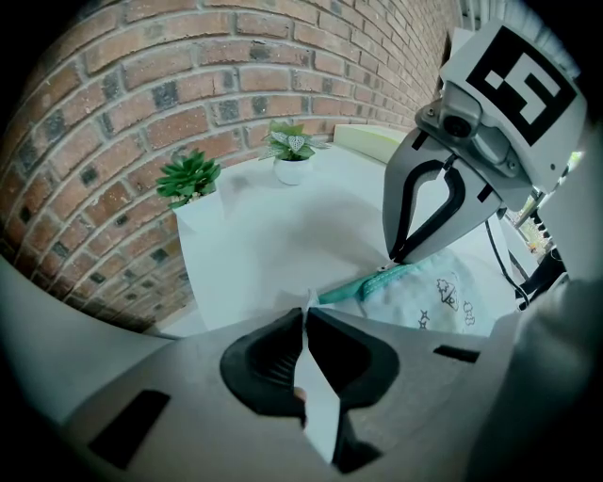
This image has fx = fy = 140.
- Please estimate how far pixel 348,303 lies from pixel 249,292. Use cm. Answer in a sentence.
- Measured in 3D, the distance from pixel 348,303 to pixel 249,292 is 8.5 cm.
- Tell me the depth offset from pixel 386,234 to pixel 199,150. Use cm. Answer in a sentence.
- The front-to-back separation from pixel 386,234 back to pixel 199,150 is 8.8 cm.
- Where along the depth axis is pixel 249,292, counting from the camera? Use cm. Answer in a sentence.
- The distance between the camera and pixel 249,292 comes out to 11.6 cm.
- What distance separates pixel 426,317 from the camera? Use cm. Answer in a sentence.
- From the lens, pixel 426,317 is about 7.8 cm away.
- Depth comparison between pixel 348,303 and pixel 196,246: which is farther? Answer in a sentence.
- As for pixel 348,303 and pixel 196,246, the farther away is pixel 196,246.
- Please report the distance between the lens and pixel 413,138. Use cm. Answer in a sentence.
- Measured from the camera, pixel 413,138 is 8.2 cm away.
- How far is it from pixel 413,138 over to pixel 386,234? Use cm. Answer in a sentence.
- Pixel 413,138 and pixel 386,234 are 8.6 cm apart.
